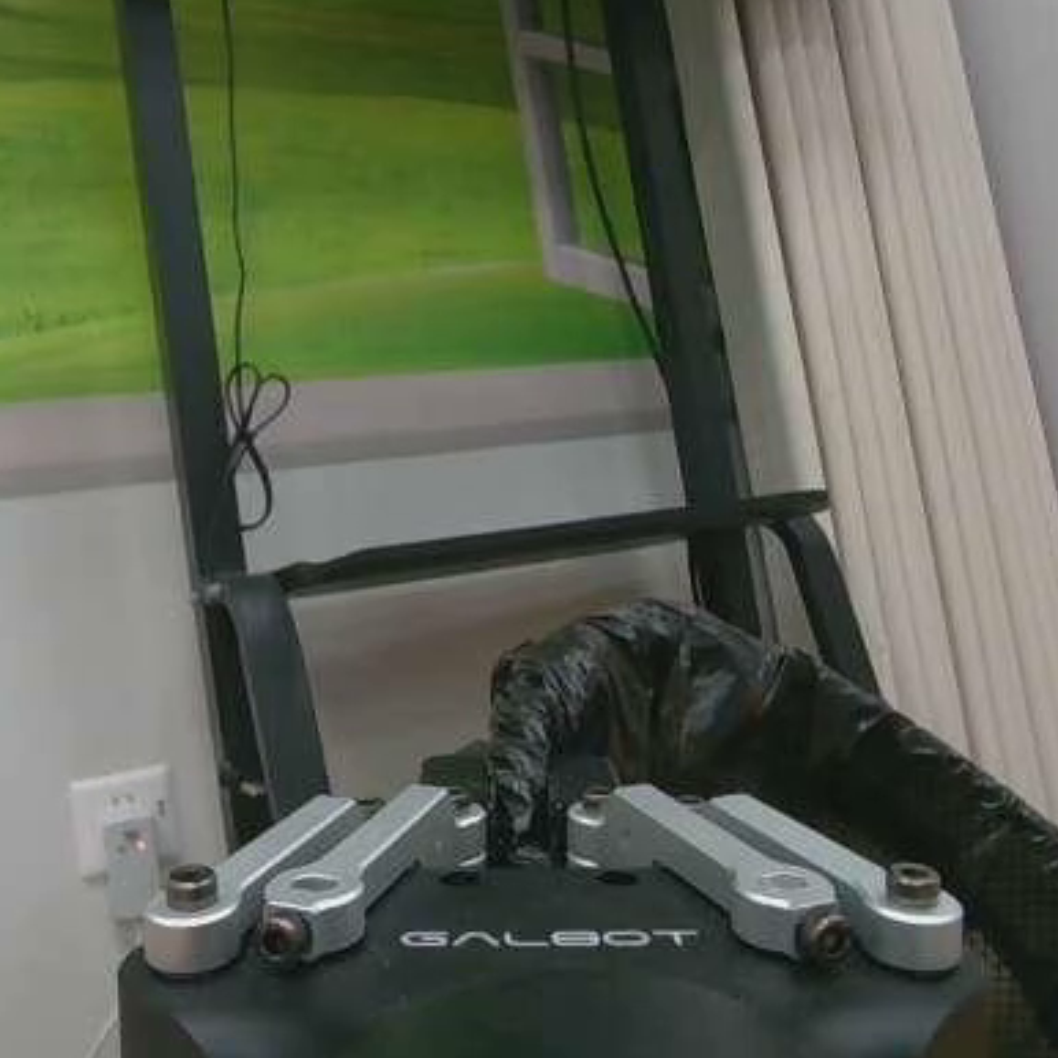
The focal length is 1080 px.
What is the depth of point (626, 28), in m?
1.122
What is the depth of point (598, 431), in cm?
119.2
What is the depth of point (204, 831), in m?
0.977
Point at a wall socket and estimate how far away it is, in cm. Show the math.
Pixel: (116, 798)
Endpoints: (76, 832), (175, 810)
Span in pixels = √((175 - 76)² + (832 - 810)²) = 101 px
Real span ≈ 8.5 cm
Distance from the camera = focal length × real span / span in pixels = 1080 × 8.5 / 101 = 90.9 cm
